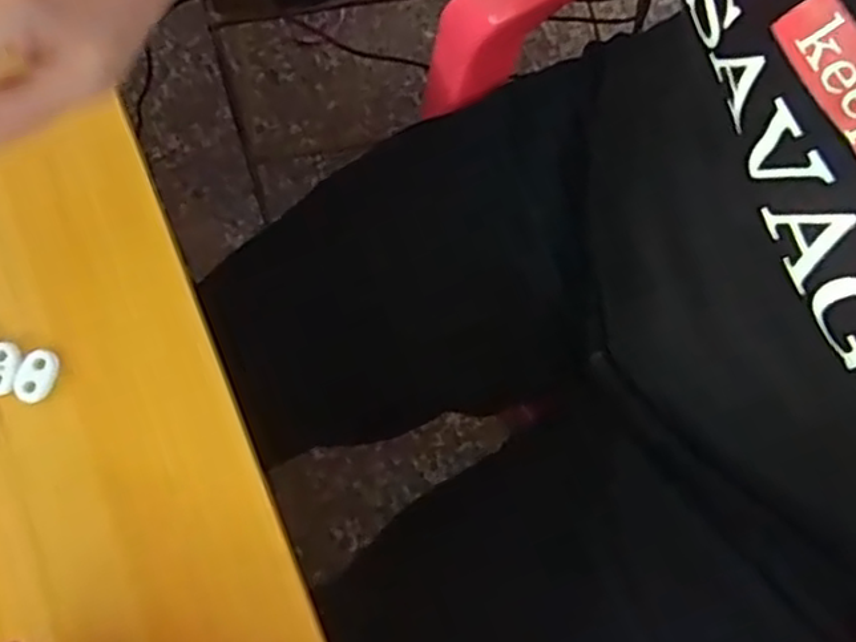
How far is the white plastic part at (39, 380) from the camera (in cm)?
35.0
